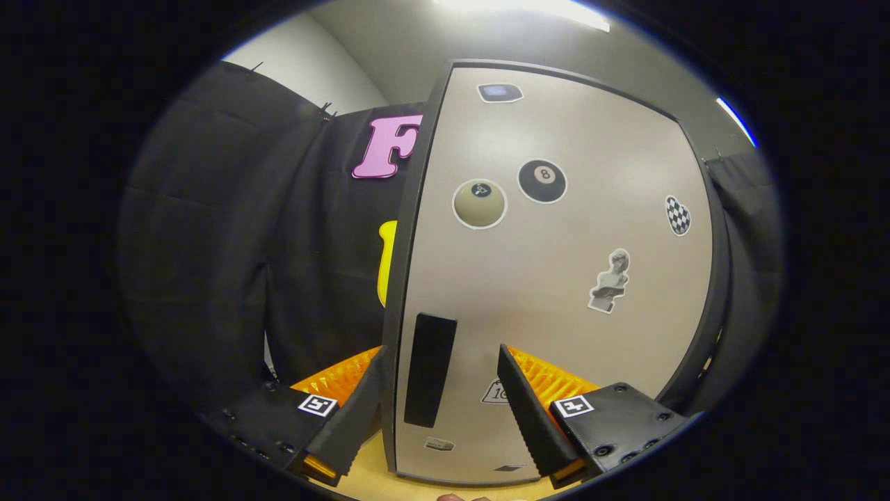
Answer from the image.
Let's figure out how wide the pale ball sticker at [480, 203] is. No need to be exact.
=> 0.04 m
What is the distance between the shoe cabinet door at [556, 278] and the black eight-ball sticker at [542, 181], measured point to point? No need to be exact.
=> 0.09 m
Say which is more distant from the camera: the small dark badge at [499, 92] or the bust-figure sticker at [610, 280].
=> The small dark badge
